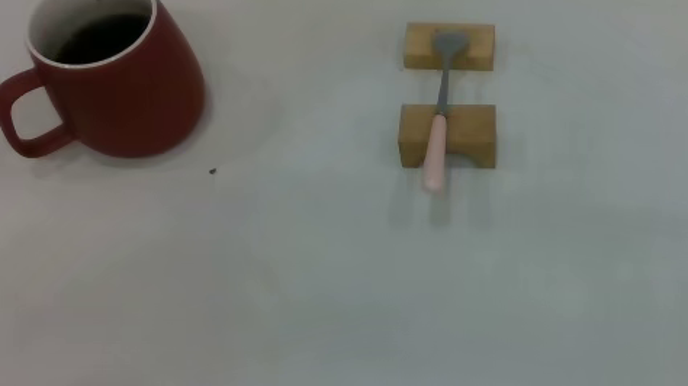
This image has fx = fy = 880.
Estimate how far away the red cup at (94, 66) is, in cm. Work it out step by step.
Real size ≈ 9.7 cm
Edge pixels: (35, 66), (198, 66)
Size in pixels = 198 − 35 = 163 px
Depth = focal length × real size / size in pixels = 880 × 9.7 / 163 = 52.4 cm
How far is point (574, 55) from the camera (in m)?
0.611
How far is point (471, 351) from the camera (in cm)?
50.7
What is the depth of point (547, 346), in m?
0.508
